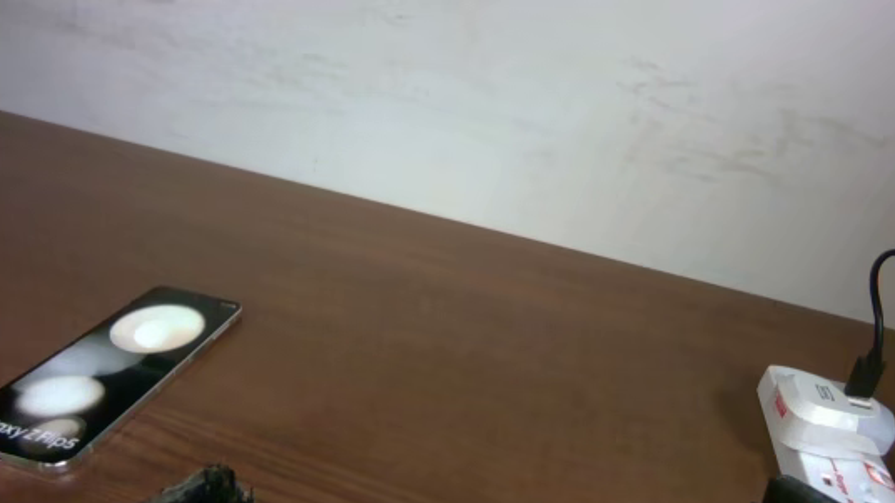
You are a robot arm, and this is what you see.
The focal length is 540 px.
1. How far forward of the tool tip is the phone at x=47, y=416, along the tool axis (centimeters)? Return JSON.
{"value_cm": 16.3}
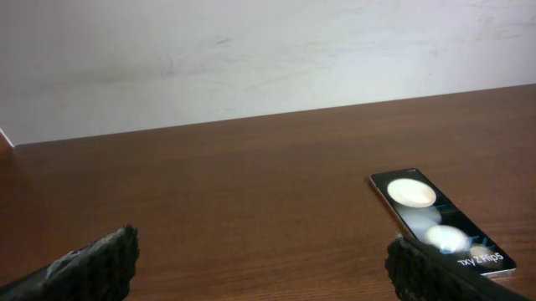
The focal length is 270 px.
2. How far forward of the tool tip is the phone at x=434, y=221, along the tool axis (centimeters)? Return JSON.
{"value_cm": 16.7}
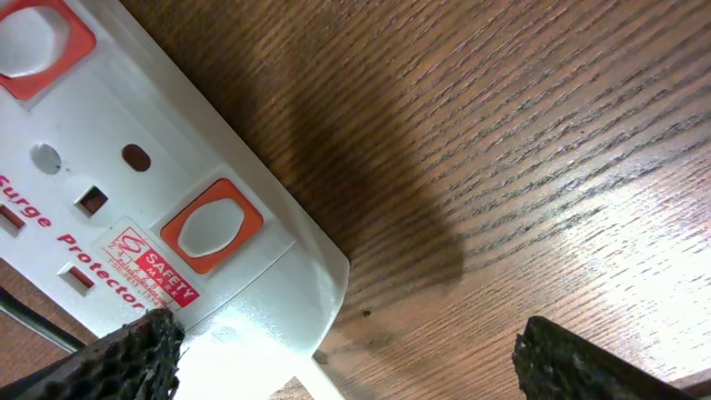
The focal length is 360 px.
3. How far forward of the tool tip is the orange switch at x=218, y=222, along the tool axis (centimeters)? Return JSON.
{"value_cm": 0.9}
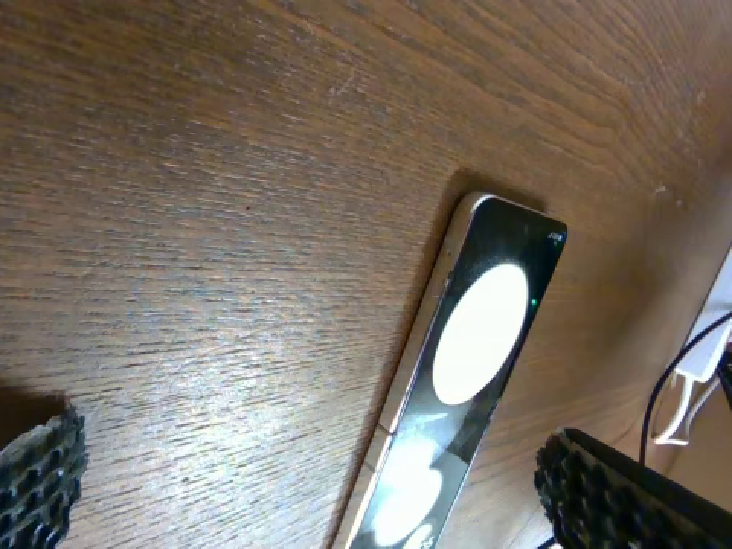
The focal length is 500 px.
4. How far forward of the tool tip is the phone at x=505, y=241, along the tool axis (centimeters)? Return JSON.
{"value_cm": 8.3}
